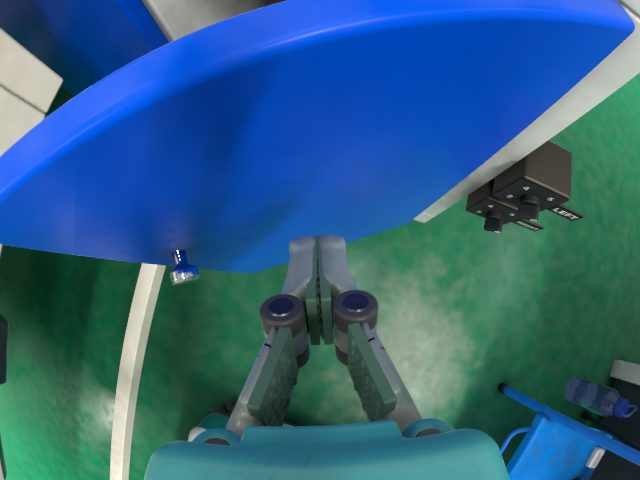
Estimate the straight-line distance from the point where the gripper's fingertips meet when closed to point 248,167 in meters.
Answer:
0.060

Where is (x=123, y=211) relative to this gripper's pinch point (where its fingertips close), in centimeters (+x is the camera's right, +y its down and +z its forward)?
(-9.9, -2.9, 0.1)

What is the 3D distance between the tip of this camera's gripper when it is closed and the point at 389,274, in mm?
649

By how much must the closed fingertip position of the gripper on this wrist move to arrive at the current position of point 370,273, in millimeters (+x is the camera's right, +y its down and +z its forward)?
(125, 67, 625)

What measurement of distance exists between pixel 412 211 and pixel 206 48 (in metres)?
0.452

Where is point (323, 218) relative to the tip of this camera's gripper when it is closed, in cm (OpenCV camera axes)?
(0.4, -3.7, 18.5)

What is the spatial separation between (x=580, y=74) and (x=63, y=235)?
1.020 feet

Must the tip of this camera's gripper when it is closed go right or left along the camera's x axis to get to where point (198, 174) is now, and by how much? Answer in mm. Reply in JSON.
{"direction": "left", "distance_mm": 54}

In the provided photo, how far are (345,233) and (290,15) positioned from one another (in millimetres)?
422

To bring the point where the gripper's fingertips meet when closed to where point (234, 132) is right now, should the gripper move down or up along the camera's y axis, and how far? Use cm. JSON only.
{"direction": "up", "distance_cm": 5.5}

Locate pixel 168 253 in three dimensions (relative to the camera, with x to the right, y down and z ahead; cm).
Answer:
(-13.1, 1.2, 24.8)

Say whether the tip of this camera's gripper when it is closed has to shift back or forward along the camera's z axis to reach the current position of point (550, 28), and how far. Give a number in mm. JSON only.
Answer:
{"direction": "back", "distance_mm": 55}

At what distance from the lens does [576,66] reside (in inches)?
4.45

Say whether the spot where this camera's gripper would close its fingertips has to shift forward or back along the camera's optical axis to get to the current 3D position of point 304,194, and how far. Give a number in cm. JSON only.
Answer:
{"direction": "forward", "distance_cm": 8.1}

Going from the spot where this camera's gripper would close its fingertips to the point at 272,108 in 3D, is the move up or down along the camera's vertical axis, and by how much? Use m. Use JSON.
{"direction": "up", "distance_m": 0.061}

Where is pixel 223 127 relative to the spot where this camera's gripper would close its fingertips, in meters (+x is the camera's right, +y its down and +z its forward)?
(-0.034, -0.055, -0.032)

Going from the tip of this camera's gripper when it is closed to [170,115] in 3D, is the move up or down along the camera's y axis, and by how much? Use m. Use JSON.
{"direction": "up", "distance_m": 0.054}

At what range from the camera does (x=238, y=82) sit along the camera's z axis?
82mm

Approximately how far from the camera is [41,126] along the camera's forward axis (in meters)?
0.074

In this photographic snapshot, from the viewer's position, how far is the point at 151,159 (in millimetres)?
104
